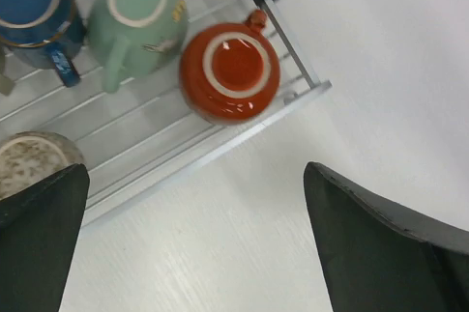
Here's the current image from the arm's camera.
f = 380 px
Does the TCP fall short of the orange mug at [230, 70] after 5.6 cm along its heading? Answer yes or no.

Yes

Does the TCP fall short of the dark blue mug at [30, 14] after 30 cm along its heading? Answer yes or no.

No

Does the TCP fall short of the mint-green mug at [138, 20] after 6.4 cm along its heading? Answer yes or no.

Yes

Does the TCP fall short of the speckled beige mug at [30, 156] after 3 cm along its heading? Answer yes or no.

Yes

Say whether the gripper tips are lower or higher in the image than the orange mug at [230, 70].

Lower

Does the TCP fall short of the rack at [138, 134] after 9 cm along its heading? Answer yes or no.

Yes

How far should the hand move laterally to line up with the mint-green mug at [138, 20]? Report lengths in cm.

4.1 cm to the left

